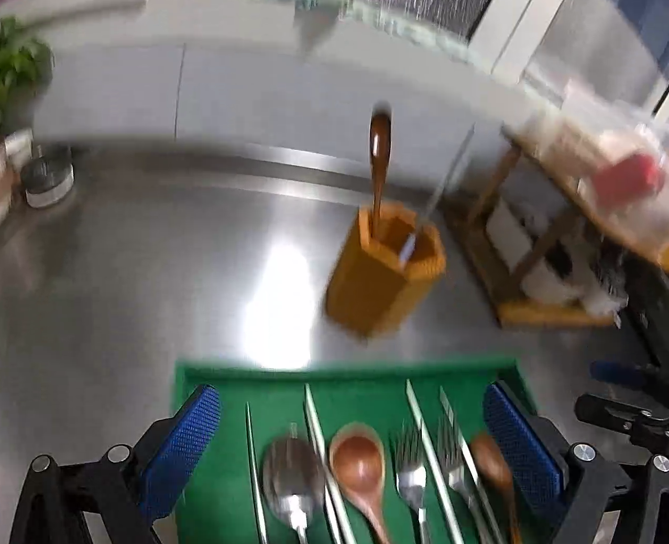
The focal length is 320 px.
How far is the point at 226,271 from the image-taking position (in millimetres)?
317

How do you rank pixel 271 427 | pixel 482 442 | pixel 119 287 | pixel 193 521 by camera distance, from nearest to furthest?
pixel 193 521, pixel 271 427, pixel 482 442, pixel 119 287

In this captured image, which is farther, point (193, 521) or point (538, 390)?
point (538, 390)

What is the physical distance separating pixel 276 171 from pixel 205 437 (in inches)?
15.44

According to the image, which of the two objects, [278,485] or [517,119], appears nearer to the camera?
[278,485]

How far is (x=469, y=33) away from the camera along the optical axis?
1.127 ft

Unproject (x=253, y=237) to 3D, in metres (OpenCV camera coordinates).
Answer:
(-0.093, -0.040, 0.362)

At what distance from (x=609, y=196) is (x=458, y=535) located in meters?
0.421

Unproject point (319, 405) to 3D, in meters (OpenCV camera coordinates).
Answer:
(-0.012, 0.105, 0.238)

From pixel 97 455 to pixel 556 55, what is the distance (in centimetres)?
77.2

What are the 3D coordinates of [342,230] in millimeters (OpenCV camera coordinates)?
(10, -54, 419)

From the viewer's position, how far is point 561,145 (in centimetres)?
36.1

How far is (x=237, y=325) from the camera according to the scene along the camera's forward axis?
0.919 ft

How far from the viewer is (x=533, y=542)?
179 mm

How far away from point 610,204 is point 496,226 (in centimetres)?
21.4

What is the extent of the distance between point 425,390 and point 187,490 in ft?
0.718

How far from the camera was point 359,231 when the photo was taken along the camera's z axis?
260mm

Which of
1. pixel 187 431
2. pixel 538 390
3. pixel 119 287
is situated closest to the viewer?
pixel 187 431

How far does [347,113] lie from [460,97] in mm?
165

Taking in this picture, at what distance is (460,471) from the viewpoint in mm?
222

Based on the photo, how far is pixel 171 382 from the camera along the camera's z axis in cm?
22.4

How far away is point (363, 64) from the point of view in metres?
0.344
